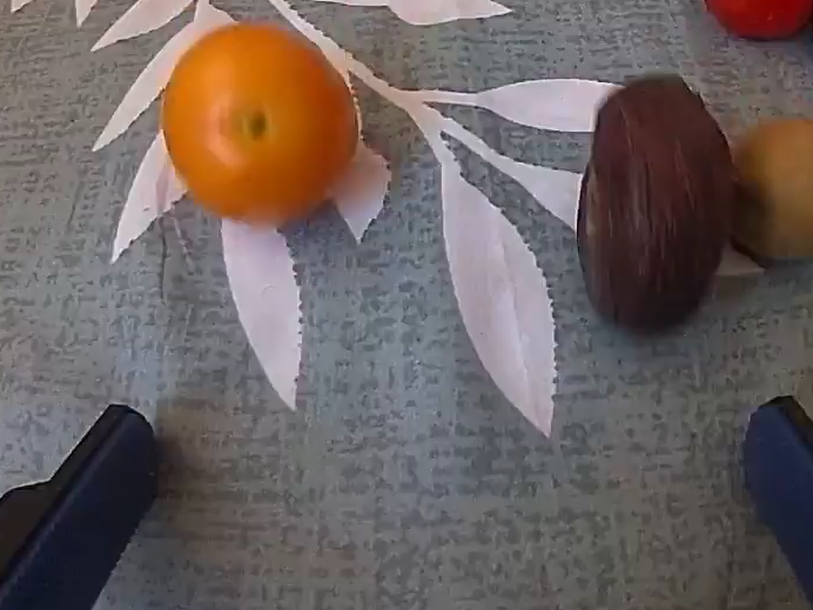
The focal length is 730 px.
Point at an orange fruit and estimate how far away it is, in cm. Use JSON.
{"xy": [257, 115], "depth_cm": 11.0}
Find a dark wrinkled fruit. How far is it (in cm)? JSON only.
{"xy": [656, 189], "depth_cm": 10.1}
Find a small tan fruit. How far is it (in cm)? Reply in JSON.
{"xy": [799, 206], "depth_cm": 11.4}
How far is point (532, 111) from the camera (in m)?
0.150
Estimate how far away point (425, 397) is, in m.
0.115
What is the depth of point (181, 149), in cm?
11.4
